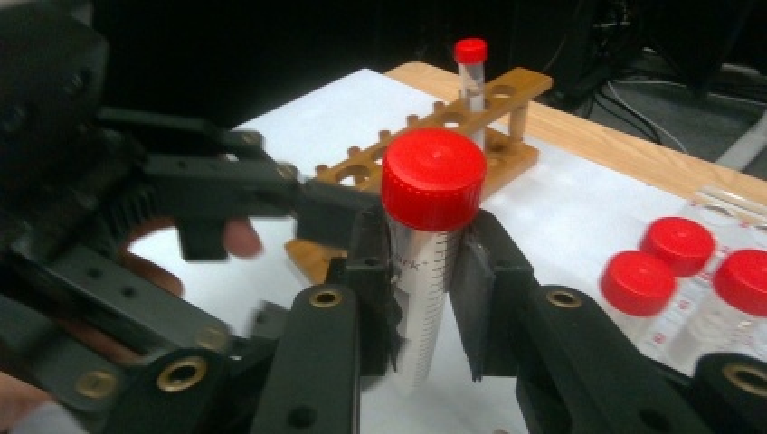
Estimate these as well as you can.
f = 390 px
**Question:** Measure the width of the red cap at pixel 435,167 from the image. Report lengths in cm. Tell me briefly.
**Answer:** Measured across, the red cap at pixel 435,167 comes to 1.7 cm.

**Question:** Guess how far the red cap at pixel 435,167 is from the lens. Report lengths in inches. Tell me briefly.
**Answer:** Along the camera's viewing axis, the red cap at pixel 435,167 is 2.7 in out.

